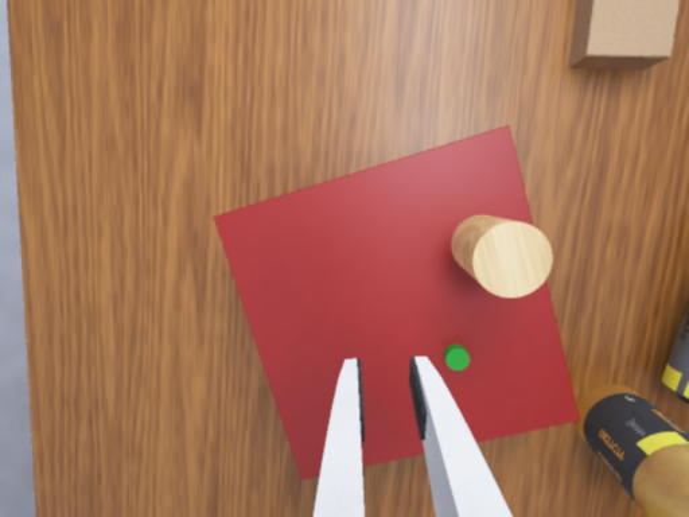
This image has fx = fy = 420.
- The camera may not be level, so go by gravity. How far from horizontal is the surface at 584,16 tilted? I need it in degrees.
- 90°
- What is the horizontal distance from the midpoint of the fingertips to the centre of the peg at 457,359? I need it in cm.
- 6.4cm
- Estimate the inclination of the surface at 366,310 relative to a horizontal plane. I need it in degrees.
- 0°
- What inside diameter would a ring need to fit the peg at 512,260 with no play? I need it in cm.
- 3.5cm
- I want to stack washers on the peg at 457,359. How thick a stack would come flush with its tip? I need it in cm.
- 0.8cm
